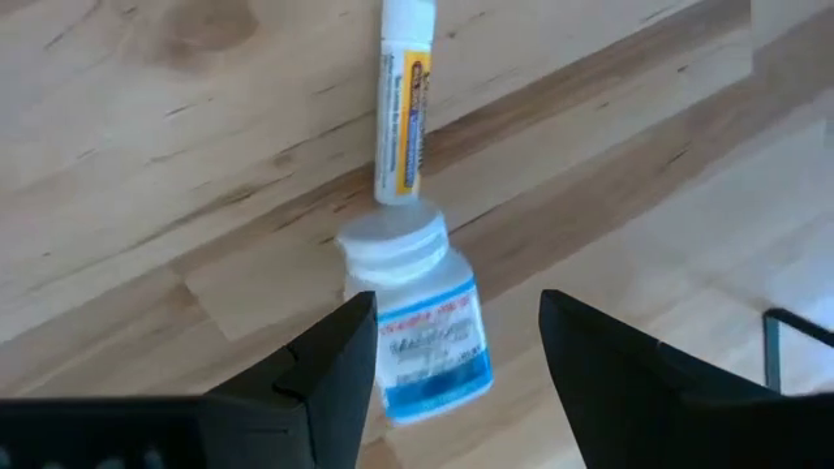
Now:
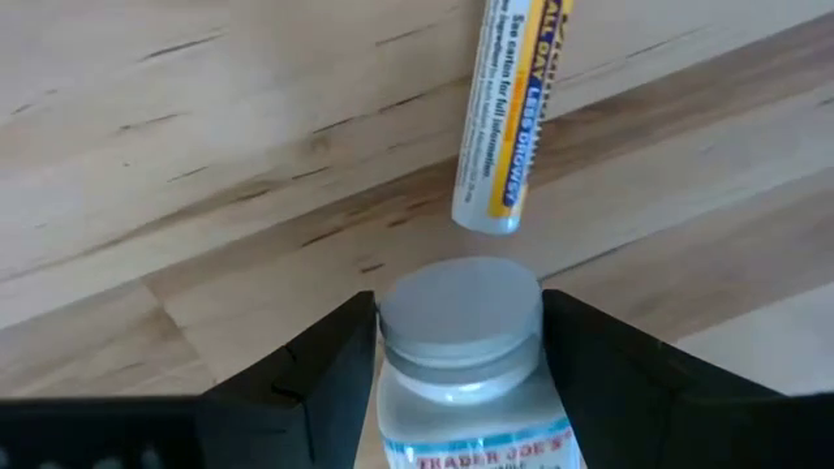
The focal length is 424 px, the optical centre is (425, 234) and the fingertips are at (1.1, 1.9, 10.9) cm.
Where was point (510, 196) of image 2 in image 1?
[408, 181]
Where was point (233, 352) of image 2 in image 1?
[234, 310]
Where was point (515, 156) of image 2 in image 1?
[408, 157]
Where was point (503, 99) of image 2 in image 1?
[396, 124]
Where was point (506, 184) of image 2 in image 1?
[405, 174]
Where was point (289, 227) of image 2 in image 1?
[268, 217]
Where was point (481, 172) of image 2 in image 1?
[389, 169]
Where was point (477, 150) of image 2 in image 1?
[385, 155]
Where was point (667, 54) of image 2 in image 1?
[498, 84]
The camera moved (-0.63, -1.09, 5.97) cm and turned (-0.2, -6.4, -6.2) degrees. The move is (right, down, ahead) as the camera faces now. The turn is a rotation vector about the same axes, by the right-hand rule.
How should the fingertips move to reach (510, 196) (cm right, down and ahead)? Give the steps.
Match in image 1: (408, 181)
Lens distortion: small
With the camera's turn undone = (408, 181) rotated by (0.2, 6.4, 6.2) degrees = (461, 180)
Parallax in x = 461 - 510 = -49 px
Pixels from centre = 461 - 425 = 36 px
Depth = (focal length * move right - pixels from centre * move ahead) / parallax = (424 * (-0.63) - 36 * 5.97) / (-49) = (-267.12 - 214.92) / (-49) = -482.04 / (-49) = 9.8 cm
Right of the camera = (x - centre x) * depth / focal length = (510 - 425) * 9.8 / 424 = 2.0 cm
Down from the camera = (y - centre y) * depth / focal length = (196 - 234) * 9.8 / 424 = -0.9 cm
Offset = (right, down, depth) - fingertips = (2.0, -0.9, 9.8) - (1.1, 1.9, 10.9) = (0.9, -2.8, -1.1) cm
Between the fingers? no
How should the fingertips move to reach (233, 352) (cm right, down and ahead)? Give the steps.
Match in image 1: (234, 310)
Lens distortion: small
With the camera's turn undone = (234, 310) rotated by (0.2, 6.4, 6.2) degrees = (282, 288)
Parallax in y = 288 - 352 = -64 px
Pixels from centre = 288 - 234 = 54 px
Depth = (focal length * move down - pixels from centre * move ahead) / parallax = (424 * (-1.09) - 54 * 5.97) / (-64) = (-462.16 - 322.38) / (-64) = -784.54 / (-64) = 12.3 cm
Right of the camera = (x - centre x) * depth / focal length = (233 - 425) * 12.3 / 424 = -5.6 cm
Down from the camera = (y - centre y) * depth / focal length = (352 - 234) * 12.3 / 424 = 3.4 cm
Offset = (right, down, depth) - fingertips = (-5.6, 3.4, 12.3) - (1.1, 1.9, 10.9) = (-6.7, 1.5, 1.4) cm
Between the fingers? no
